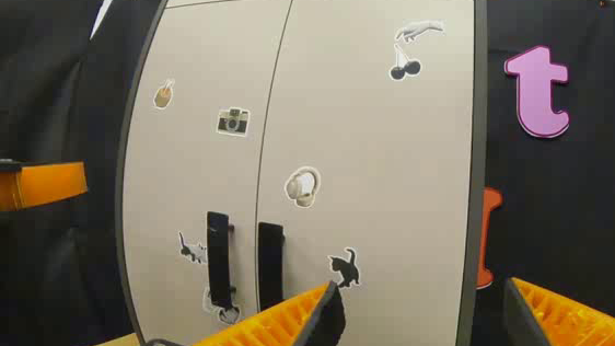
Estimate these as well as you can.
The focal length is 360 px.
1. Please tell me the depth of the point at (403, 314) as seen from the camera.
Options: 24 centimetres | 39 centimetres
39 centimetres
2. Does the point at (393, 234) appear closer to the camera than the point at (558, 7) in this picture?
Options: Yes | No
Yes
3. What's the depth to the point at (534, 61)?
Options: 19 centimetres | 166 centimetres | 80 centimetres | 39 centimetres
80 centimetres
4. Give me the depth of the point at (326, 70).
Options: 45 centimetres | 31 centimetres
45 centimetres
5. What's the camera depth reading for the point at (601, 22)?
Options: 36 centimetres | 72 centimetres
72 centimetres
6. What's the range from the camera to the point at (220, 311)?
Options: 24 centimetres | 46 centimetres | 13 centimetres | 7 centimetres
46 centimetres
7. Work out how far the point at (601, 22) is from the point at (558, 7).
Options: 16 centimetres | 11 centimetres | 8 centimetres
16 centimetres
